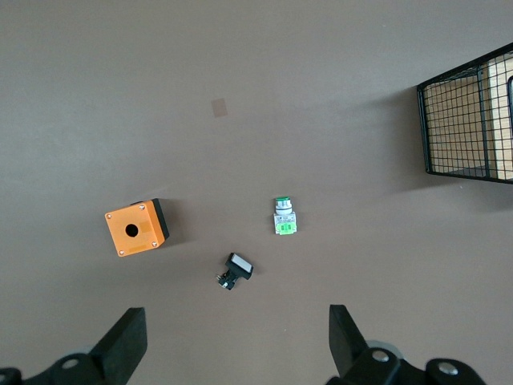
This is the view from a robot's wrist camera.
<question>Is the black-and-white switch near column 236, row 270 to the left of the robot's fingers? Return a boolean.</question>
<answer>True</answer>
<question>To bring the green-capped switch near column 283, row 218 into line with the stationary gripper, toward which side of the picture should it be moved?</question>
<answer>Left.</answer>
